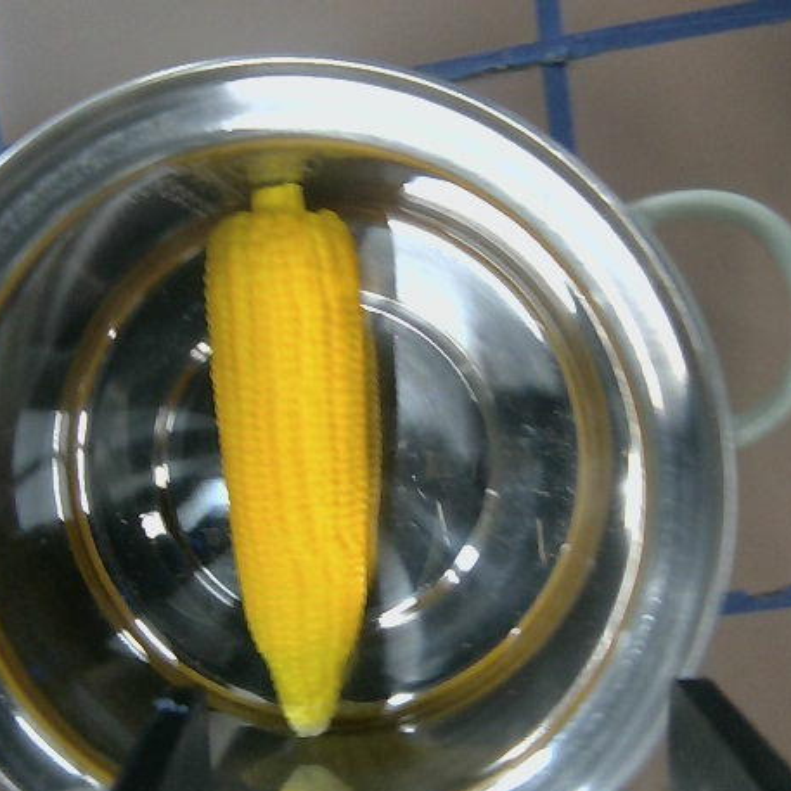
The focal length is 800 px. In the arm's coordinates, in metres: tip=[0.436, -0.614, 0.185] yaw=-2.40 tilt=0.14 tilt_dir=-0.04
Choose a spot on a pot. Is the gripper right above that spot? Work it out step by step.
Pot: pixel (52, 584)
Spot straight below the gripper: (447, 565)
Gap right in the image ≈ -0.134 m
Gap up in the image ≈ 0.002 m
Image right, in the arm's axes = (cos(yaw), sin(yaw)) = (cos(-2.40), sin(-2.40)) = (-0.737, -0.675)
Image up, in the arm's axes = (-sin(yaw), cos(yaw)) = (0.675, -0.737)
Move = gap right × image right + gap up × image up = -0.134 × (-0.737, -0.675) + 0.002 × (0.675, -0.737) = (0.100, 0.089) m
Goal = tip + move = (0.436, -0.614) + (0.100, 0.089) = (0.536, -0.525) m
Distance to move = √(0.100² + 0.089²) = 0.134 m
Lined up (within 0.02 m)? 0.134 ≥ 0.02, so no
